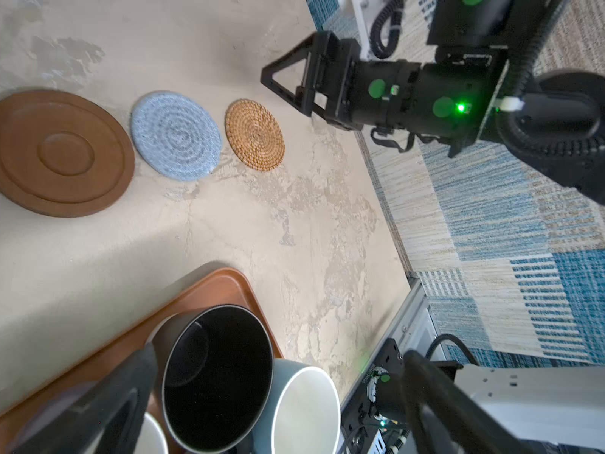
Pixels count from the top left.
What is the depth value of the spot at (381, 59)?
about 26.9cm
Please give distance of the spot at (151, 187) from the black cup at (218, 381).
about 19.7cm
Could you work out the distance between the spot at (77, 386) and the spot at (202, 325)?
about 10.6cm
Tell me the distance from the viewpoint to the black cup at (218, 381).
about 23.6cm
Would you say the spot at (77, 386) sits under 12cm away from the camera?
no
How much extra depth does the spot at (273, 252) have over the spot at (202, 325)?
about 10.5cm
